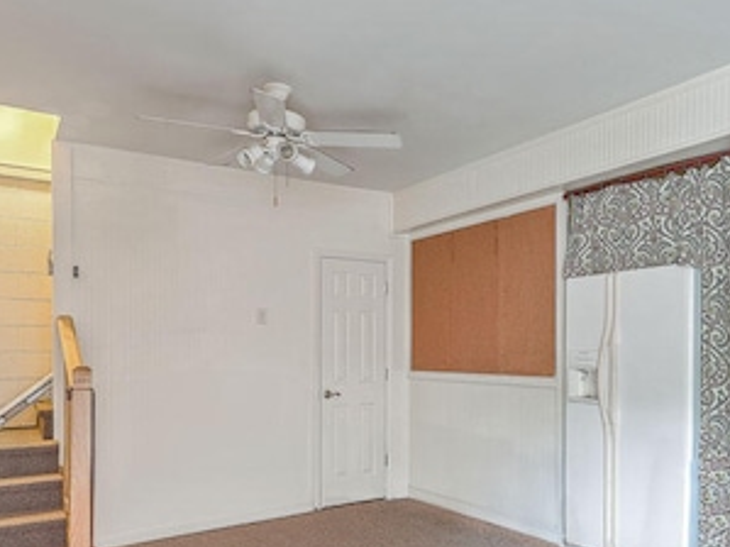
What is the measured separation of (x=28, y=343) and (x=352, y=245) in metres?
2.69

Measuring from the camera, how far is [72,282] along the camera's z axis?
4.86m

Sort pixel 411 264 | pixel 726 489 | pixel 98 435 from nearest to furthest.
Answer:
pixel 726 489 < pixel 98 435 < pixel 411 264

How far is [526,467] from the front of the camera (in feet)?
15.6

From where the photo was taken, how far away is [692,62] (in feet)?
10.9

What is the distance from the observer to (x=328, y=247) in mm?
5847

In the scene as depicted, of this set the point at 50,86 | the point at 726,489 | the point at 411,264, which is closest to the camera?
the point at 726,489

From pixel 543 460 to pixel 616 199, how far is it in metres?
1.88

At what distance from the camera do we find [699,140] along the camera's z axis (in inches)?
138

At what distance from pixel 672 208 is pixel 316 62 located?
216 cm

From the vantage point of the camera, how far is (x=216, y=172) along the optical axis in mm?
5445

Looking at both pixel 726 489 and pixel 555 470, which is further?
pixel 555 470

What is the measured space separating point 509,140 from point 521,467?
2.35 metres

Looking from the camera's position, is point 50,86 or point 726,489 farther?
point 50,86

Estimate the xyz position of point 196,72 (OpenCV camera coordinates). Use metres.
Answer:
(-0.83, -1.00, 3.74)

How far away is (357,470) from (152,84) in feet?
11.2

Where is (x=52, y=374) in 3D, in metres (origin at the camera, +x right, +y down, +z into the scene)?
(-2.23, 0.77, 5.14)

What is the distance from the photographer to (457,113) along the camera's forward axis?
4.17 m

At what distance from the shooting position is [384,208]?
20.2 ft

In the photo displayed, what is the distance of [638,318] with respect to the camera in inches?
151

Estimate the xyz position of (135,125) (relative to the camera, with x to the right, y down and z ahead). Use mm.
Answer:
(-1406, -889, 4611)

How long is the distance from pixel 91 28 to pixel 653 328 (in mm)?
3191
